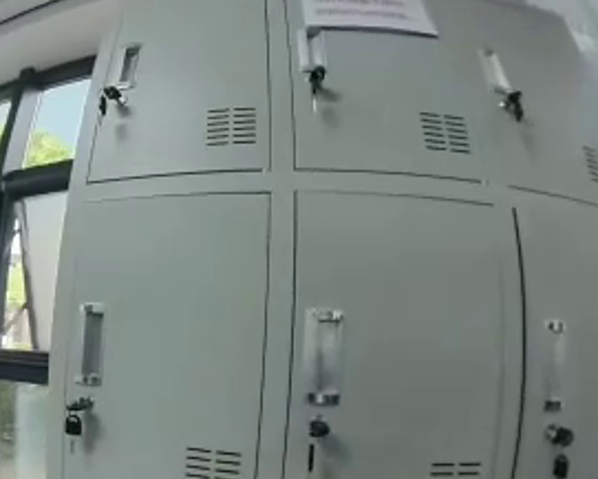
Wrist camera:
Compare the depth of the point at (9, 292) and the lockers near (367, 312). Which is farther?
point at (9, 292)
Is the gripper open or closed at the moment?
Can't tell, no gripper in view
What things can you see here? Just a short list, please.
Lockers, handles, keys, a paper sign, a window
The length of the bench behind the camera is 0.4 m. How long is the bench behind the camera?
The bench behind the camera is 0.4 m long.
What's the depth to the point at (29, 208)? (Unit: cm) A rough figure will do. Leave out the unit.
123
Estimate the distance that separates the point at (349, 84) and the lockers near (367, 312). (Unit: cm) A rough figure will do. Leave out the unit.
32
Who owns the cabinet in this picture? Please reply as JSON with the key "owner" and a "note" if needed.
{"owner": null, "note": "The photo doesn't show who owns the cabinet."}
